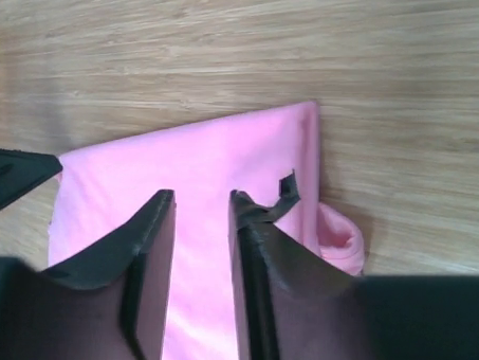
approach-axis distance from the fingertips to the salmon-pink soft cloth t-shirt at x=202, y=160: 8cm.
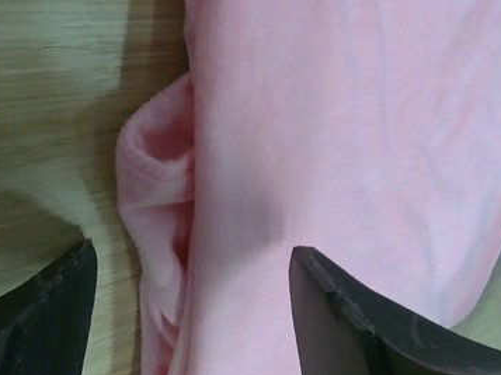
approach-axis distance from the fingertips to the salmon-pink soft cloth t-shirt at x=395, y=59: 5cm.
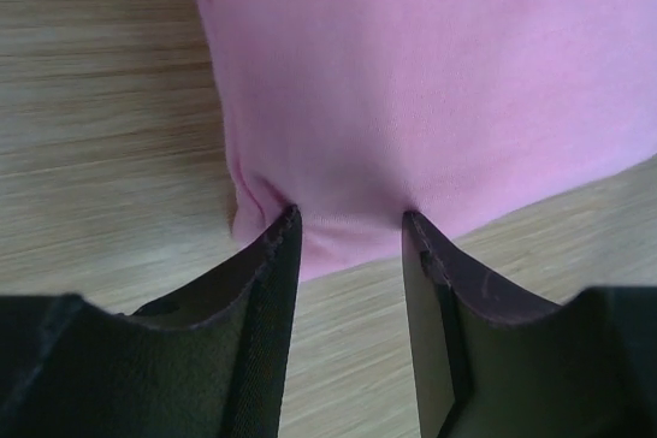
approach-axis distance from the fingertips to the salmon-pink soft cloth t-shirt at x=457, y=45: 4cm.
